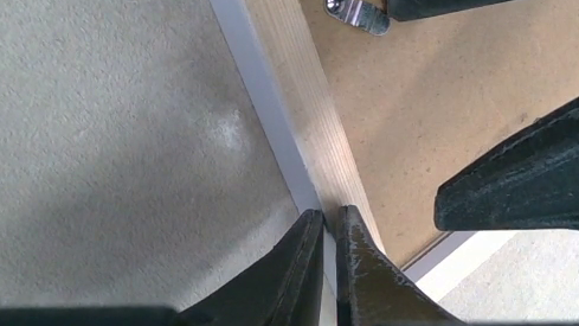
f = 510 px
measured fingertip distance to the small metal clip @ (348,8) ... 6cm
